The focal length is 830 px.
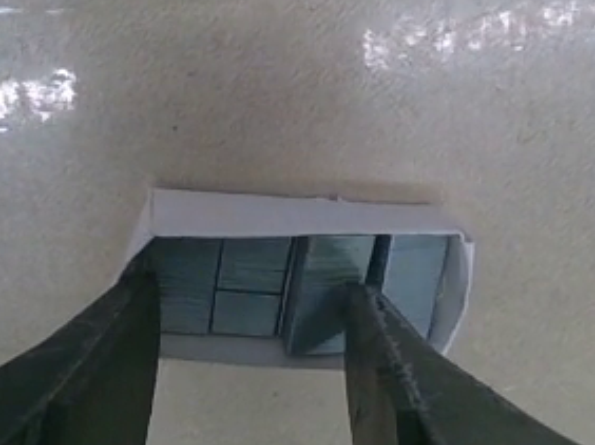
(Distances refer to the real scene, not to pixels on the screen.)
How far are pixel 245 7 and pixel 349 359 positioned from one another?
6.1 centimetres

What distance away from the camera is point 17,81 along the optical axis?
14.0 cm

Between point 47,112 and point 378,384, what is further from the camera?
point 47,112

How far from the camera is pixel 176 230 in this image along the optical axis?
5.66 inches

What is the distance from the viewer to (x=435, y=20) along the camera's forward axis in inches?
5.53

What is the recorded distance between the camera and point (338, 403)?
7.02 inches

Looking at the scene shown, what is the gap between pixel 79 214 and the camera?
15.3 cm

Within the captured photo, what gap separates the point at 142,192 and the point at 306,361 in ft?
0.150

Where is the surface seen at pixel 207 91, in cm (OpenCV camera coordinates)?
(-1.6, -2.3, 14.4)

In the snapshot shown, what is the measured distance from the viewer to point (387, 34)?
0.141m

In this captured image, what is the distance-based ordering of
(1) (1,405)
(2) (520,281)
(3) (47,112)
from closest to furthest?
(1) (1,405), (3) (47,112), (2) (520,281)

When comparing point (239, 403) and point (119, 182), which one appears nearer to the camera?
point (119, 182)

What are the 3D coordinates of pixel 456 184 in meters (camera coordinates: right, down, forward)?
(0.030, -0.007, 0.156)

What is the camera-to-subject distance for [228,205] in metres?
0.150

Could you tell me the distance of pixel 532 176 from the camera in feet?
0.513

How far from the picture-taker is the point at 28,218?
15.3 cm

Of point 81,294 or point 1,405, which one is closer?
point 1,405

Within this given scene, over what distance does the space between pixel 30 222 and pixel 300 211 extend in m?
0.050

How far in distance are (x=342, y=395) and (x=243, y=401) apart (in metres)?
0.021

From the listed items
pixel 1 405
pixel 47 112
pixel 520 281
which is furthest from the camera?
pixel 520 281

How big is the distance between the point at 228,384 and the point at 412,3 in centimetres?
8.6

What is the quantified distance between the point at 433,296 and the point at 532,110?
0.041 meters

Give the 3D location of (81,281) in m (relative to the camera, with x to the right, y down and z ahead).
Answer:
(-0.042, 0.011, 0.160)
